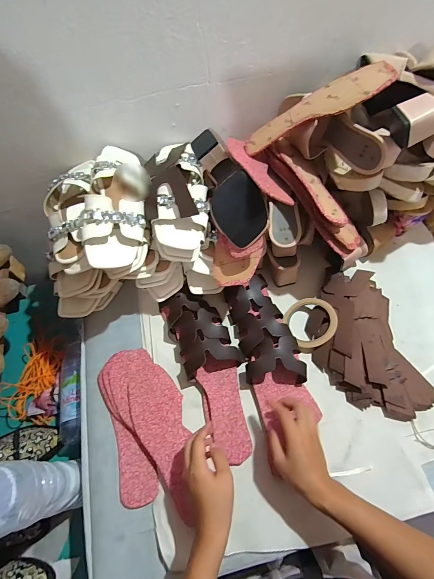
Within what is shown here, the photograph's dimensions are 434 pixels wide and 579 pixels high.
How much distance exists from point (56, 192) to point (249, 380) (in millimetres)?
501

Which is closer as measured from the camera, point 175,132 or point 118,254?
point 118,254

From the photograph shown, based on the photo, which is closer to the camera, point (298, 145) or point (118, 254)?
point (118, 254)

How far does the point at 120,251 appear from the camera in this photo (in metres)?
0.472

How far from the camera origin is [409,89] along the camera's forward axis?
1.448 feet

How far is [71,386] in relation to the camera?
23.93 inches

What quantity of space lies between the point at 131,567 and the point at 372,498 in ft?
1.207

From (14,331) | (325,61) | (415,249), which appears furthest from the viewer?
(14,331)

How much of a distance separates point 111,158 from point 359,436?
25.27 inches

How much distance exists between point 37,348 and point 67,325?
102 mm

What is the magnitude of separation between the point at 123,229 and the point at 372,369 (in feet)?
1.540

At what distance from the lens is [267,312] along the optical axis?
1.849 feet

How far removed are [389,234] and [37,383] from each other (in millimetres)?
860

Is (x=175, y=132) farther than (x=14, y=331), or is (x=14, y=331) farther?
(x=14, y=331)

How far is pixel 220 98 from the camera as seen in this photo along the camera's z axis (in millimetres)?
551

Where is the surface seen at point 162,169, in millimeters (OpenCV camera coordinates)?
(-96, -213, 526)

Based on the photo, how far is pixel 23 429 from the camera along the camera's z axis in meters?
0.624

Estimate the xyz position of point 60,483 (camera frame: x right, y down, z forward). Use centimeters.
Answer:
(-24.1, 29.9, 45.9)

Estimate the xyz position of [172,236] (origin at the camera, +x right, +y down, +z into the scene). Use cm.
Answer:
(-7.4, -8.7, 48.8)

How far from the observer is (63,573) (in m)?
0.535

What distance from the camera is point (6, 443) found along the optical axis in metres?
0.590

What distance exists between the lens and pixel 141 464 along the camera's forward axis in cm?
47.9

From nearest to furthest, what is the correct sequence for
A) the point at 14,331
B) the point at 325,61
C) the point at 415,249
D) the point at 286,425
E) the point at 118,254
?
the point at 286,425
the point at 118,254
the point at 325,61
the point at 415,249
the point at 14,331
